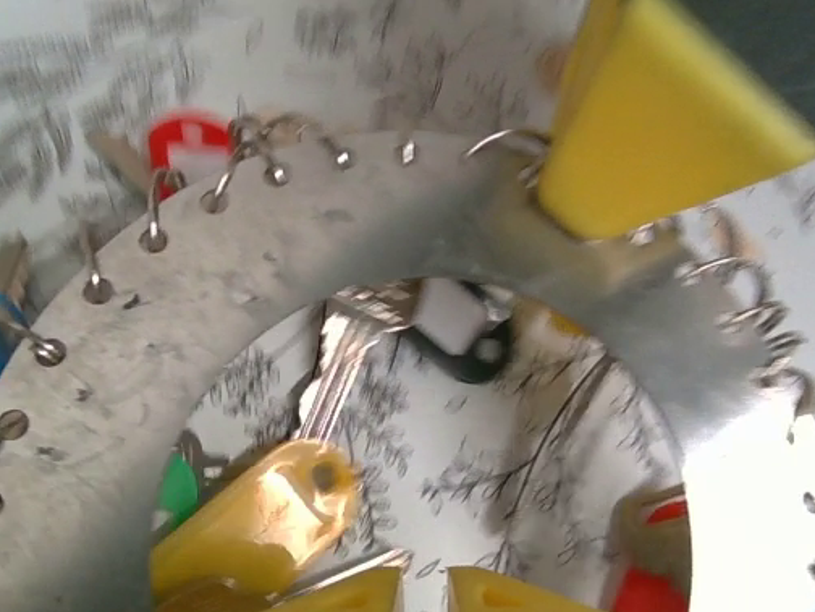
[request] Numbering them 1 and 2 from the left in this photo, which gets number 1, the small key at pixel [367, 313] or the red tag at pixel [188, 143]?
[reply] the red tag
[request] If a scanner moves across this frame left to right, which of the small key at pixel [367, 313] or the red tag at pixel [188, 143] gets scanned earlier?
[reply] the red tag
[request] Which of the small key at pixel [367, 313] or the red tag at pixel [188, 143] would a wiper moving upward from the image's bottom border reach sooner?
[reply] the small key
